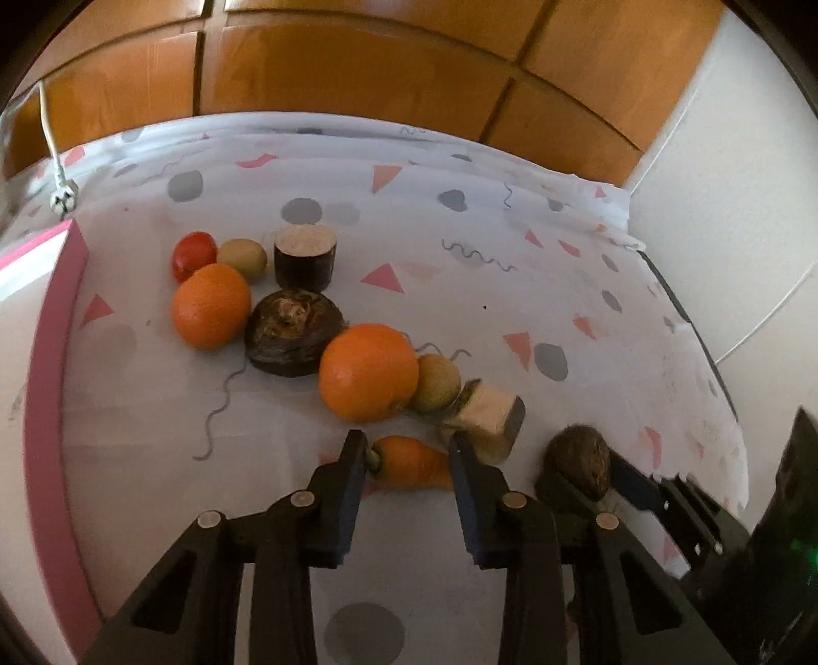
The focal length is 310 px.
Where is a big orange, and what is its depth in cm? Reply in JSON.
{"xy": [368, 371], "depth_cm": 11.2}
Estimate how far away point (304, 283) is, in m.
0.16
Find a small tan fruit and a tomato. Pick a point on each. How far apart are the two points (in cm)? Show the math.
Small tan fruit: pixel (436, 382), depth ~ 13.2 cm
Tomato: pixel (194, 249), depth ~ 13.0 cm
Gap in the image plane ~ 14.0 cm
Depth gap = 13.2 - 13.0 = 0.2 cm
Straight-line distance = sqrt(gap in the image plane**2 + depth gap**2) = sqrt(14.0**2 + 0.2**2) = 14.0 cm
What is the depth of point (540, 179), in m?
0.39
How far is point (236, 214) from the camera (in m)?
0.18
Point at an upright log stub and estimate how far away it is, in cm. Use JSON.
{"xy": [305, 257], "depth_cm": 14.6}
